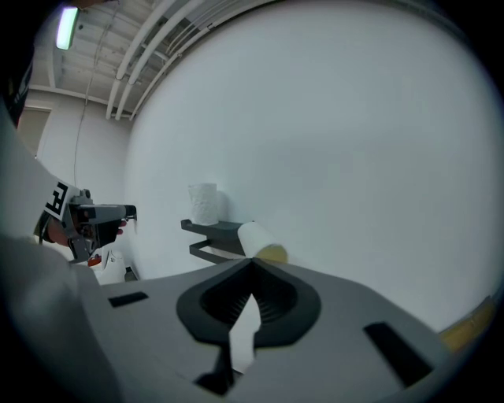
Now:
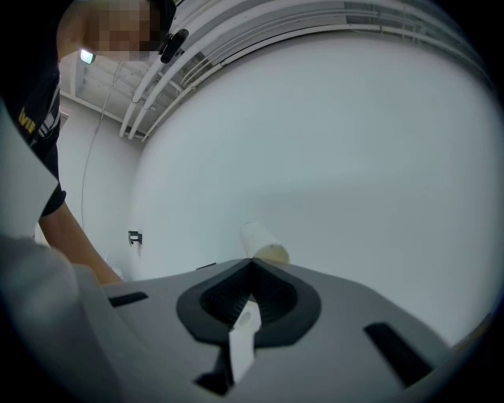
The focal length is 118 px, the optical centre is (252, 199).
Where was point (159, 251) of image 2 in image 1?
[152, 221]
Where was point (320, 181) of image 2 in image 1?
[318, 109]
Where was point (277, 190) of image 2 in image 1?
[270, 123]
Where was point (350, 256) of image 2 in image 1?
[361, 189]
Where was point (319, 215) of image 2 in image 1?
[319, 142]
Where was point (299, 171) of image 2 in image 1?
[293, 101]
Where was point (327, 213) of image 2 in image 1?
[328, 140]
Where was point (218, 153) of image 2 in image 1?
[205, 103]
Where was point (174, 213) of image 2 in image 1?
[163, 176]
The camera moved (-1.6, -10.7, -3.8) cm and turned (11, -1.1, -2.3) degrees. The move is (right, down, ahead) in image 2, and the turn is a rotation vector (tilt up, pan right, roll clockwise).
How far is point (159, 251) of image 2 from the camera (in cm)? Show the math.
Same point in image 1: (152, 221)
Lens distortion: too large to triangulate
Depth by eye ≈ 60.0 cm
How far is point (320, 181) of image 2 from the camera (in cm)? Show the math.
Same point in image 1: (318, 109)
Lens distortion: too large to triangulate
Depth by eye ≈ 27.4 cm
